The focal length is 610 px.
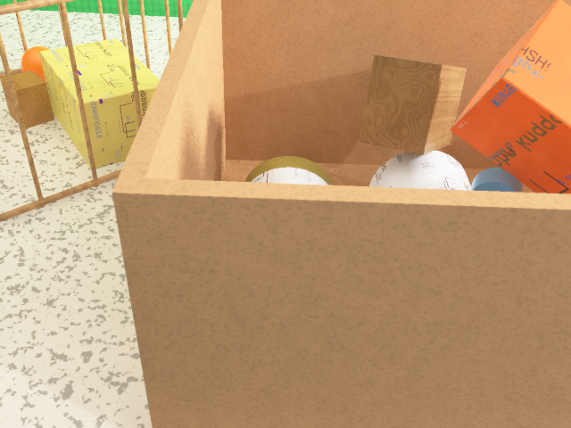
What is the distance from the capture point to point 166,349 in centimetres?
27.5

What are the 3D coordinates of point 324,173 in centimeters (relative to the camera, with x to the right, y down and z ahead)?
(2.8, -2.9, 43.5)

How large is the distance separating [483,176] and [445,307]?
0.145 metres

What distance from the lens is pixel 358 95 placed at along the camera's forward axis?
514 millimetres

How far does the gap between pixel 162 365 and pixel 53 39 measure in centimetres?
61.9

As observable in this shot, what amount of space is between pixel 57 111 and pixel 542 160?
45.3 cm

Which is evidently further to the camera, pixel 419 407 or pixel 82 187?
pixel 82 187

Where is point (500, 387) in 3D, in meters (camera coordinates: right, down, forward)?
(0.102, 0.083, 0.288)

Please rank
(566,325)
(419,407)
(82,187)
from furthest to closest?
(82,187) > (419,407) > (566,325)

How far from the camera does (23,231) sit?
1.535 feet

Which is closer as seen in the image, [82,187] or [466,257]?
[466,257]

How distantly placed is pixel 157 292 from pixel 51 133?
0.392 m

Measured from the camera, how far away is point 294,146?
1.789 feet

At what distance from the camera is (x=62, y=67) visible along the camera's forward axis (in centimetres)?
55.4

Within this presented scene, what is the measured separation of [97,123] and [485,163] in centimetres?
34.7

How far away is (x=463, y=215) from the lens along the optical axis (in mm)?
226

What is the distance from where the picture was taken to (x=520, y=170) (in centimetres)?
36.4

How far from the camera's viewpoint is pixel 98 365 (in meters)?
0.369

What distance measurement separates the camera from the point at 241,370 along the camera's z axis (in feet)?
0.931

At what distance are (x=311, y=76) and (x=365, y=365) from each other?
291mm

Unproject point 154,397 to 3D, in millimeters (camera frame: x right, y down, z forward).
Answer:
(-64, 90, 297)

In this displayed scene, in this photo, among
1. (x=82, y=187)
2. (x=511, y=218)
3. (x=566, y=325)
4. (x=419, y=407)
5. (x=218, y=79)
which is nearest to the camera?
(x=511, y=218)
